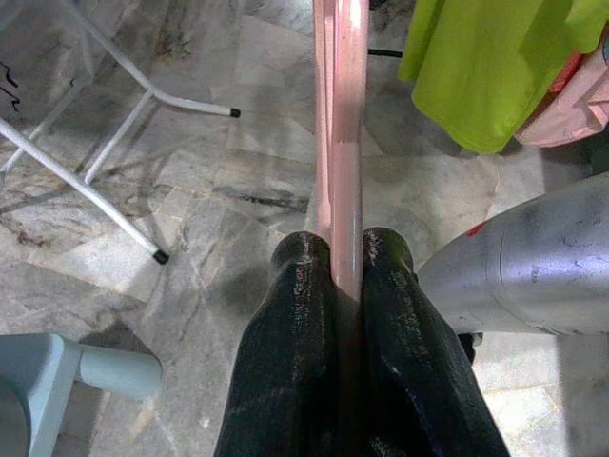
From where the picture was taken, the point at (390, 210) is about 0.922m away.
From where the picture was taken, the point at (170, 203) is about 0.963m away.
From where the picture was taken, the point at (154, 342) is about 0.789m away.
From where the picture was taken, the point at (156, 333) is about 0.798m away.
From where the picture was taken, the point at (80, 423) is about 0.724m away.
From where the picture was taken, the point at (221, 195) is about 0.963m away.
